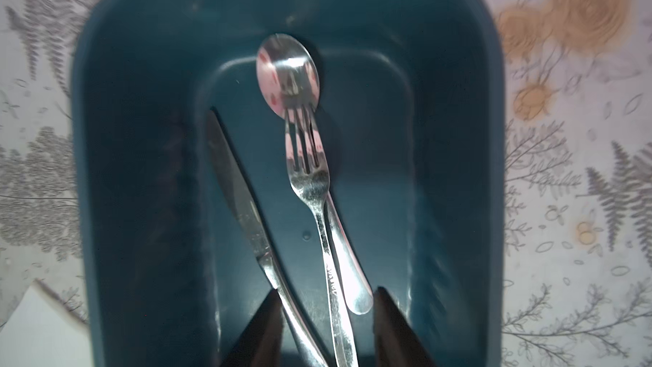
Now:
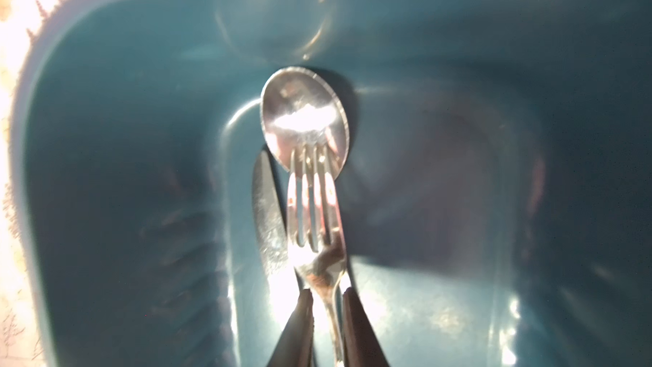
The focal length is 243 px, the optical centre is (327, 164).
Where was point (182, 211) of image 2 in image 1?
[173, 142]
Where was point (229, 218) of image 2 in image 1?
[208, 157]
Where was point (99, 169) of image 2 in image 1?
[125, 88]
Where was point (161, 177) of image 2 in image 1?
[160, 110]
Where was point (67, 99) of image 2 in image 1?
[118, 30]
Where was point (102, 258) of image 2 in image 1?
[121, 156]
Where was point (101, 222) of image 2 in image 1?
[122, 128]
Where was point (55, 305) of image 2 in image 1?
[92, 177]
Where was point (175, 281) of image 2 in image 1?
[167, 196]
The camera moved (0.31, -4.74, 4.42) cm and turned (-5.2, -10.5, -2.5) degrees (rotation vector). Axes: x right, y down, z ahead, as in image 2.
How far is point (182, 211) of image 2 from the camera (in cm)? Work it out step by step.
Same point in image 1: (173, 142)
Lens distortion: small
Without the rotation = (173, 142) rotated by (5.2, 10.5, 2.5) degrees = (229, 117)
Parallax in y = 117 - 211 = -94 px
Pixels from centre = 117 - 164 = -47 px
Depth = (focal length × move down - pixels from centre × move ahead) / parallax = (243 × (-4.74) - (-47) × 4.42) / (-94) = (-1151.82 - (-207.74)) / (-94) = -944.08 / (-94) = 10.0 cm
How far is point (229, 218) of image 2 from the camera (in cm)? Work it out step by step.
Same point in image 1: (208, 157)
Lens distortion: small
Without the rotation = (208, 157) rotated by (5.2, 10.5, 2.5) degrees = (259, 132)
Parallax in y = 132 - 218 = -86 px
Pixels from centre = 132 - 164 = -32 px
Depth = (focal length × move down - pixels from centre × move ahead) / parallax = (243 × (-4.74) - (-32) × 4.42) / (-86) = (-1151.82 - (-141.44)) / (-86) = -1010.38 / (-86) = 11.7 cm
